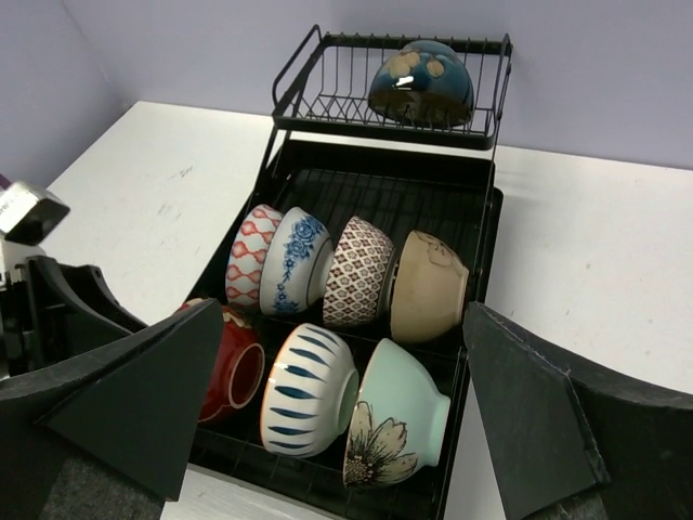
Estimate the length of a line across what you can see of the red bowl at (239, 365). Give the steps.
True span: about 8.5 cm
Opposite edges: (226, 416), (246, 320)
Span in the image = sqrt((246 - 226)^2 + (416 - 320)^2) = 98 px
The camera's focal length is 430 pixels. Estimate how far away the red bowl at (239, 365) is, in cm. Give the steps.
Depth = focal length * true span / span in the image = 430 * 8.5 / 98 = 37.3 cm
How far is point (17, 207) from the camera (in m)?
0.308
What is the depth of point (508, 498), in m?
0.105
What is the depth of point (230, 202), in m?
0.673
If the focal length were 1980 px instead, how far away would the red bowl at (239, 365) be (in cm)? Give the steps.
Depth = focal length * true span / span in the image = 1980 * 8.5 / 98 = 171.7 cm
